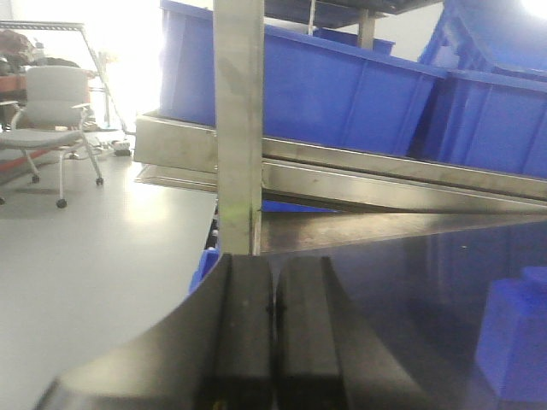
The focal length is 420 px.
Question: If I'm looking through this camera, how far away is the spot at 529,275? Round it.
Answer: 29 cm

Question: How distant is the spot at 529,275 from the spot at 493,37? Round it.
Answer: 81 cm

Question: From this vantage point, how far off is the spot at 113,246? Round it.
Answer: 200 cm

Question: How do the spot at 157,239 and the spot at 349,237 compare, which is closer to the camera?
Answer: the spot at 349,237

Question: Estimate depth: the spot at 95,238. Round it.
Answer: 209 cm

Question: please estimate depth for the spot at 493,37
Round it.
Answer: 92 cm

